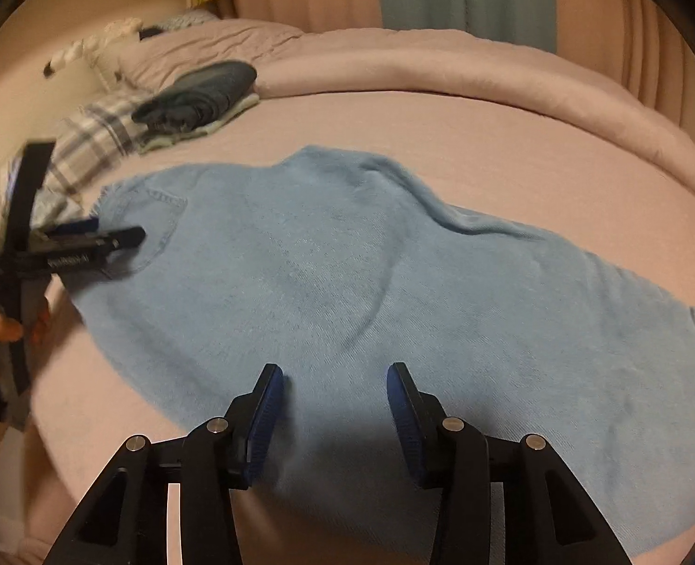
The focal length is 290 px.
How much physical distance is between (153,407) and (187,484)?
81 millimetres

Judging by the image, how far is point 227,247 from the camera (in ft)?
0.518

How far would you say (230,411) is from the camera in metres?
0.077

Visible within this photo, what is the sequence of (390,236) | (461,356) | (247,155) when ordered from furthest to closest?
1. (247,155)
2. (390,236)
3. (461,356)

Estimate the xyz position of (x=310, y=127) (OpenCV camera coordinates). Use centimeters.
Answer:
(-4.0, -17.3, 28.7)

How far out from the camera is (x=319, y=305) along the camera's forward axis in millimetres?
130

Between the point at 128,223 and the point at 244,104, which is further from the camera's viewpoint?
the point at 244,104

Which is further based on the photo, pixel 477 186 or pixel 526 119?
pixel 526 119

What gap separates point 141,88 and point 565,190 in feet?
2.932

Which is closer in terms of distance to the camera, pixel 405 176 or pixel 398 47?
pixel 405 176

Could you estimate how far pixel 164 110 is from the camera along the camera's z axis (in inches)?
14.13

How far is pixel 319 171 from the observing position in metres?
0.184

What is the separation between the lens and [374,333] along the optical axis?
120 mm

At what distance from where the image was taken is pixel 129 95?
43.8cm

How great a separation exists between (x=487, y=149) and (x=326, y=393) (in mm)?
237

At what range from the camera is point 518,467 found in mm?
55

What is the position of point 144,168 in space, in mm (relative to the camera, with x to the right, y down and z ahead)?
(-292, -170, 319)

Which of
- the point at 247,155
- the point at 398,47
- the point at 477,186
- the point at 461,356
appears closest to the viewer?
the point at 461,356

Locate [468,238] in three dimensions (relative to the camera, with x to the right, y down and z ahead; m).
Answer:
(0.065, -0.024, 0.143)

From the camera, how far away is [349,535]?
73 millimetres

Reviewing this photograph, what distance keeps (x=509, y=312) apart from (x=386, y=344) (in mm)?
60

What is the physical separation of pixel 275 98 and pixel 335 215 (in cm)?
42.5

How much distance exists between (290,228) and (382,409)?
10.8 centimetres
